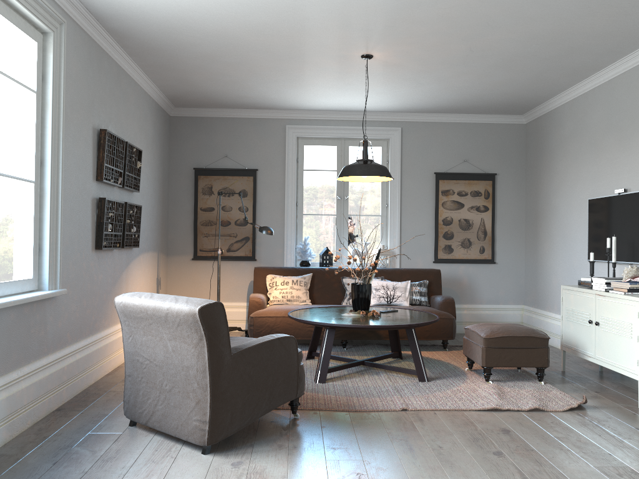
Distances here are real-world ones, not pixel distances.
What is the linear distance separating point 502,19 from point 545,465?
299cm

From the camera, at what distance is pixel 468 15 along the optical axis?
3947 millimetres

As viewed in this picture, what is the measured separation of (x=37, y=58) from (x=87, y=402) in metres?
2.27

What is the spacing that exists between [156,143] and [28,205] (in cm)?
280

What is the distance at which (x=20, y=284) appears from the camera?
10.8 ft

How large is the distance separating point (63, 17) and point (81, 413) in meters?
2.62

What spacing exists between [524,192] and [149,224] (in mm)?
4564

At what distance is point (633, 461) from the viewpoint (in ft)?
9.32

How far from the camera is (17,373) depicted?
3.15m

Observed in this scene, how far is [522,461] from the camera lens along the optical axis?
2.83 meters

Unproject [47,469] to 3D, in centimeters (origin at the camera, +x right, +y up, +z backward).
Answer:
(-130, -112, -265)

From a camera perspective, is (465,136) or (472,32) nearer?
(472,32)

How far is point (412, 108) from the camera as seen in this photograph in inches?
263

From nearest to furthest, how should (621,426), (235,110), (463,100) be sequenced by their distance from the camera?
(621,426), (463,100), (235,110)

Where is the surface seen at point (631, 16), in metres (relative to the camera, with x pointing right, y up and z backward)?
(2.21, 1.55, -3.92)

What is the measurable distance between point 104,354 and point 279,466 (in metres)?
2.36

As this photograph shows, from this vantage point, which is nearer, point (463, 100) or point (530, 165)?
point (463, 100)

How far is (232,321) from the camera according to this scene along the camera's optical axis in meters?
6.81

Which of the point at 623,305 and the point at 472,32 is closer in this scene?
the point at 623,305

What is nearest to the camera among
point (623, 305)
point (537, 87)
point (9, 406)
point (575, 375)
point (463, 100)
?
point (9, 406)

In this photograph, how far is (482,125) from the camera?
699 cm

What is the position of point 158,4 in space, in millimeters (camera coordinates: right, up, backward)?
(-1112, 1601, -3829)

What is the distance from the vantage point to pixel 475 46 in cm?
455
